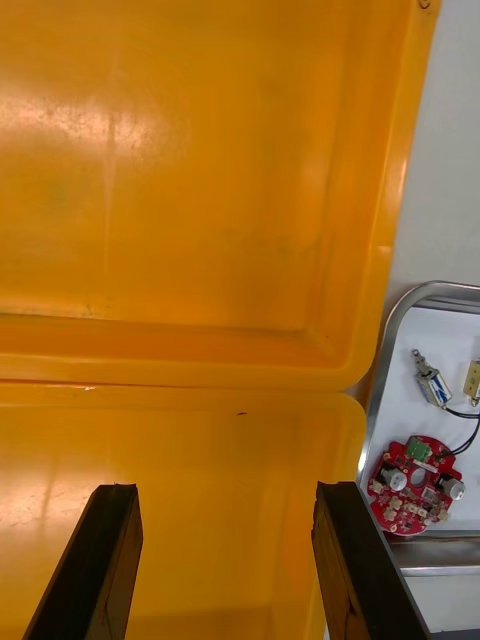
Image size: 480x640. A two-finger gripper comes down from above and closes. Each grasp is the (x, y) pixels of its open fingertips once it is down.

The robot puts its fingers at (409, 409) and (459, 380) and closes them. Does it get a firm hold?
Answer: Yes

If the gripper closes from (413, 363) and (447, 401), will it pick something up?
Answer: Yes

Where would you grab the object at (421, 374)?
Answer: [[411, 395], [450, 372]]

